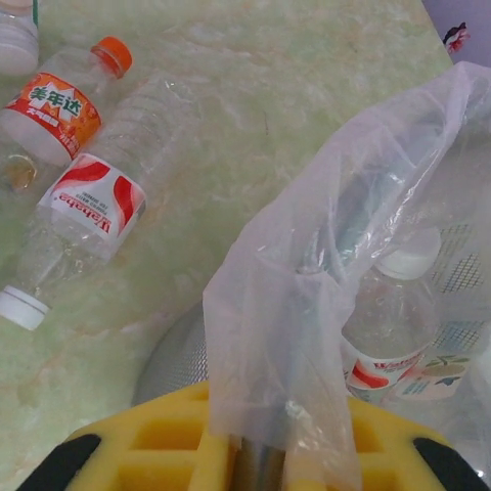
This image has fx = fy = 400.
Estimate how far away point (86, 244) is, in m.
0.276
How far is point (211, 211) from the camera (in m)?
0.380
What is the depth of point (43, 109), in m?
0.283
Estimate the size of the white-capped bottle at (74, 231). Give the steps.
True size ≈ 22.2 cm
Opposite edges: (12, 320), (179, 82)
Apparent size = √((179 − 12)² + (320 − 82)²) = 291 px
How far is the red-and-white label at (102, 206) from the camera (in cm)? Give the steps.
True size ≈ 5.9 cm
Opposite edges: (64, 174), (130, 229)
Apparent size = √((130 − 64)² + (229 − 174)²) = 86 px
Depth = focal length × true size ÷ apparent size = 400 × 5.9 ÷ 86 = 27.4 cm
